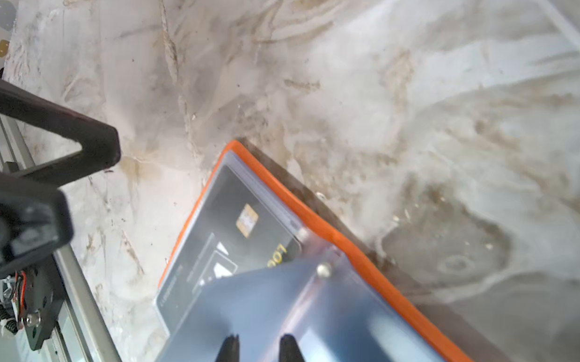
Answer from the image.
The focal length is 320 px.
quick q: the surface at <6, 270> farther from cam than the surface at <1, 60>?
no
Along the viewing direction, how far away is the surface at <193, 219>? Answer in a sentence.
That's 15.3 centimeters.
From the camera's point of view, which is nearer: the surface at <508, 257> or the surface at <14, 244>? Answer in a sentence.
The surface at <14, 244> sits closer.
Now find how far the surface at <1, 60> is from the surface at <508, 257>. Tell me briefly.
Roughly 64.7 centimeters in a straight line.
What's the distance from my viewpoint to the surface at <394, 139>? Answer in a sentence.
I'd estimate 11.5 centimeters.
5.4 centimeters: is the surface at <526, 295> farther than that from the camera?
yes
